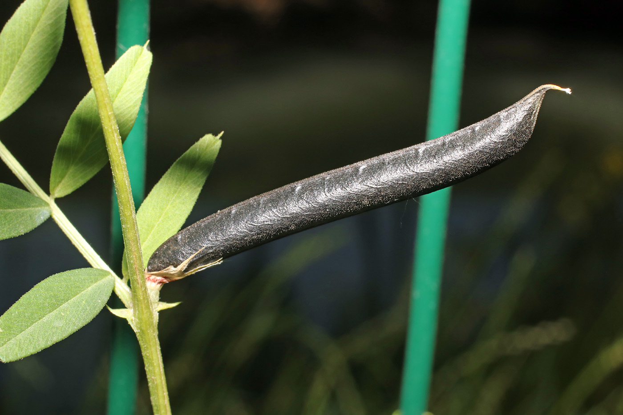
In person, which is bigger, the dark seed pod or the bright green leaflet at (88, 126)?
A: the bright green leaflet
B: the dark seed pod
-> B
Jaw opening for the bright green leaflet at (88, 126)?
-> 0.007 m
Give me the width of the dark seed pod, please.
-> 0.005 m
How distant is the bright green leaflet at (88, 126) from the dark seed pod at (349, 191)?
A: 0.104 m
B: 0.072 m
C: 0.035 m
D: 0.050 m
-> C
